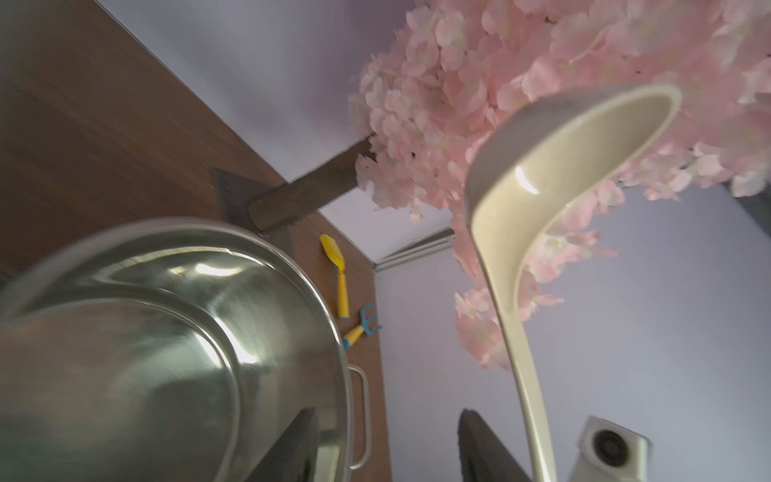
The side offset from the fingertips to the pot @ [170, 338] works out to 22.7cm left.
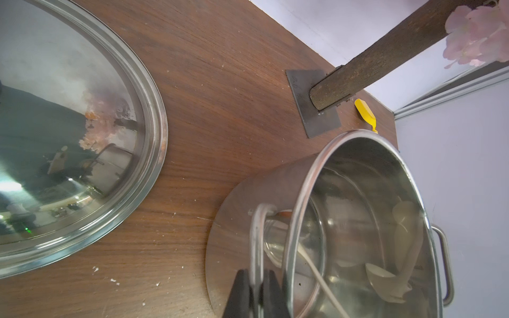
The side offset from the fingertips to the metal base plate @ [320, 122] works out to 16.1cm right.
